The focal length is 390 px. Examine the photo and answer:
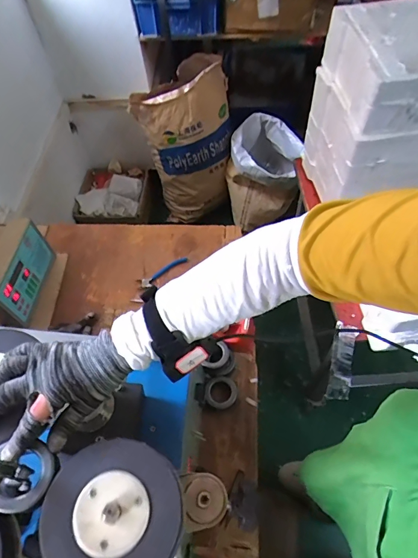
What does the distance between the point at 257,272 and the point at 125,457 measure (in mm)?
232

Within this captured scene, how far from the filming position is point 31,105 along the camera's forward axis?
148.2 cm

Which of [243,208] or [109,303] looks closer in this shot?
[109,303]

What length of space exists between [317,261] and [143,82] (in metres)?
1.448

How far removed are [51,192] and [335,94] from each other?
1.188 meters

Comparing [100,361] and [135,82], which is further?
[135,82]

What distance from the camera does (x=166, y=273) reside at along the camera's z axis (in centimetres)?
103.1

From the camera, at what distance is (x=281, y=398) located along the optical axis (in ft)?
4.852

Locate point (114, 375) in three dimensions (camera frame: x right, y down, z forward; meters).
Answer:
(-0.101, 0.104, 0.418)

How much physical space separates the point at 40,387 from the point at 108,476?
4.40 inches

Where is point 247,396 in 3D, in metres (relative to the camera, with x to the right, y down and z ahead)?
(0.082, 0.252, 0.839)

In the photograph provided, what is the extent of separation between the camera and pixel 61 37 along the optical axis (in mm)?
1418

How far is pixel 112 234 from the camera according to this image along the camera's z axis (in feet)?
3.620

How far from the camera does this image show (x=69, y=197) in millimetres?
1765

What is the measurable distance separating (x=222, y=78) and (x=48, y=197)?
81.3cm

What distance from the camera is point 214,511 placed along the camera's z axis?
1.539 feet

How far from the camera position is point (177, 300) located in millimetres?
397

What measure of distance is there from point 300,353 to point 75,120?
4.526 feet

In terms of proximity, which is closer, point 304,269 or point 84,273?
point 304,269

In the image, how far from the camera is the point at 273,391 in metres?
1.488

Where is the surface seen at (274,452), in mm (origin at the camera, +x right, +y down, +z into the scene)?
(236, 626, 1407)

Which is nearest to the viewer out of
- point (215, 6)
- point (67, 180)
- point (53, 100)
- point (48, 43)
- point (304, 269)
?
point (304, 269)

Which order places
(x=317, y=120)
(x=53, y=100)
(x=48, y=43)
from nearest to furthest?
(x=317, y=120), (x=48, y=43), (x=53, y=100)
